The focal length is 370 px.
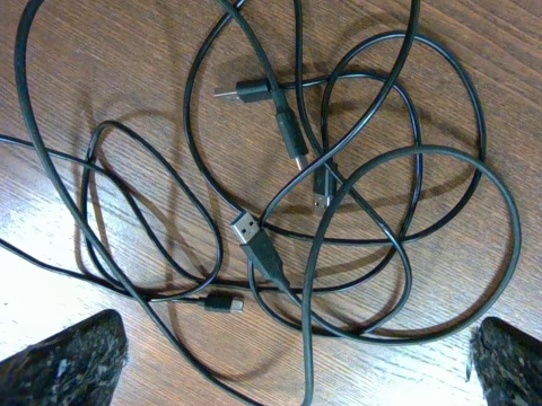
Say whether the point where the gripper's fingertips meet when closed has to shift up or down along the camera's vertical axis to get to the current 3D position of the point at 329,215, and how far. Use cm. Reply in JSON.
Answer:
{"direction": "up", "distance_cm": 2.7}

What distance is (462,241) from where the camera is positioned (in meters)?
0.190

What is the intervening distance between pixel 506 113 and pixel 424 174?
49 mm

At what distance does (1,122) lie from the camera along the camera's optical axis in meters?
0.240

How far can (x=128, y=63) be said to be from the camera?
212 millimetres

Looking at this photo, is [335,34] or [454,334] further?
[454,334]

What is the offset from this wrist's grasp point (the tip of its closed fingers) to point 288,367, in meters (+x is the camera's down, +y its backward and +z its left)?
(0.071, -0.140, -0.003)

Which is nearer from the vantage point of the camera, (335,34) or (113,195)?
(335,34)

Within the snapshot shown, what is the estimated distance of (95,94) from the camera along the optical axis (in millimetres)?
220

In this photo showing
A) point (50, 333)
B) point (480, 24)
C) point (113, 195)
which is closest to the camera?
point (480, 24)

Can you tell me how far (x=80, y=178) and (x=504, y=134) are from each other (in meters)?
0.242

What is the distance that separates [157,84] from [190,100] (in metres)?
0.021

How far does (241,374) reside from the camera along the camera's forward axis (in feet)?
0.801

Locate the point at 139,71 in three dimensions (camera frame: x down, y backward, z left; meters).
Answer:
(-0.073, -0.211, 0.072)

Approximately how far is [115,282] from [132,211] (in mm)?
51

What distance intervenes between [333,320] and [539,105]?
160 millimetres

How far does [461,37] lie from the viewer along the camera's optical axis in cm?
16.8

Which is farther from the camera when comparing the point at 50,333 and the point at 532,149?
the point at 50,333

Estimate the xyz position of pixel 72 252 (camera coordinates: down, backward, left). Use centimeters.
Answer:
(3.2, -25.1, 12.8)

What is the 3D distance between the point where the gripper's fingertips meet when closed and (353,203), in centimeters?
11.6

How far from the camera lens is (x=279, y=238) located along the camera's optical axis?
0.704ft

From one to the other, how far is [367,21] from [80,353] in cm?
17.7

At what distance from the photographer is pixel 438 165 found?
0.603 ft

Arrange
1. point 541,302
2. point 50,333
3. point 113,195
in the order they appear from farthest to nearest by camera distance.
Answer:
1. point 50,333
2. point 113,195
3. point 541,302

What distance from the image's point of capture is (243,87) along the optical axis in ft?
0.612

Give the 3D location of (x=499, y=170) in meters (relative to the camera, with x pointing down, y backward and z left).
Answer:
(-0.017, -0.177, -0.117)

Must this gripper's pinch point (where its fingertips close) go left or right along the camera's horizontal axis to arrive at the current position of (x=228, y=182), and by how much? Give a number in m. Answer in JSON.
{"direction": "left", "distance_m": 0.032}
